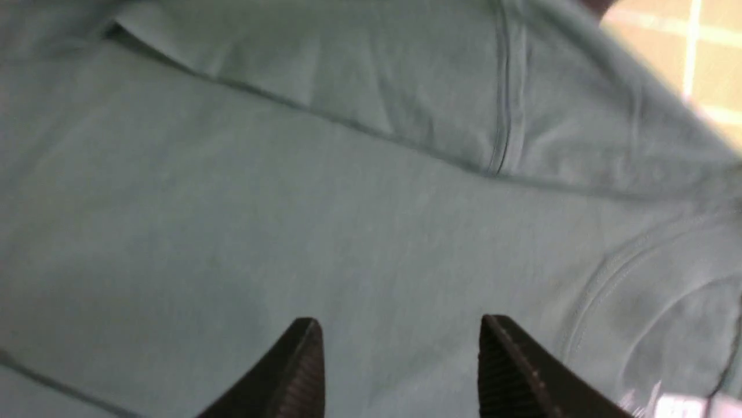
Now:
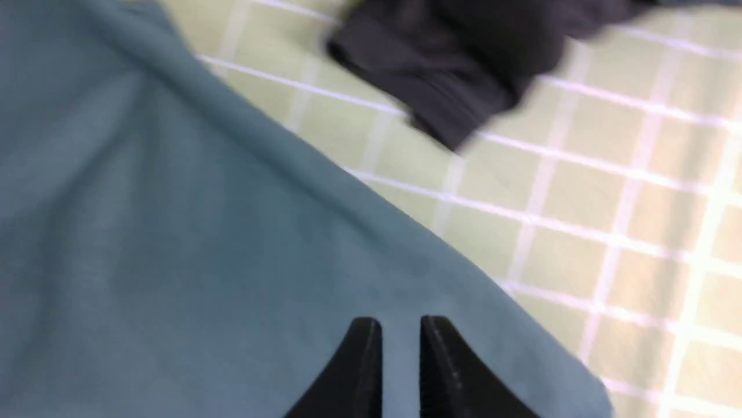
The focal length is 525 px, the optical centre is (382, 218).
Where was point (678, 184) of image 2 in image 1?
out of view
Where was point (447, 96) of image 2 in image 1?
out of view
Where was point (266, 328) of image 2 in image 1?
[369, 265]
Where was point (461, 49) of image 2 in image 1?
out of view
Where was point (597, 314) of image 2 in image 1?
out of view
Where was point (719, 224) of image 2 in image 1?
out of view
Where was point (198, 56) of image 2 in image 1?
out of view
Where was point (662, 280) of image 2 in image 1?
out of view
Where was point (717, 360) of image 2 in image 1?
out of view
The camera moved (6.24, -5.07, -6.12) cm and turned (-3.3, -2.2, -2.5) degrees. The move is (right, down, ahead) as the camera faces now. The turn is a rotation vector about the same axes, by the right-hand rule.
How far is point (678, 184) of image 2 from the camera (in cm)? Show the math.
Match in image 1: out of view, so can't triangulate
Depth ≈ 27.9 cm
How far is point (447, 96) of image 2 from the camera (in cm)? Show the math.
Match in image 1: out of view, so can't triangulate
Depth ≈ 26.5 cm
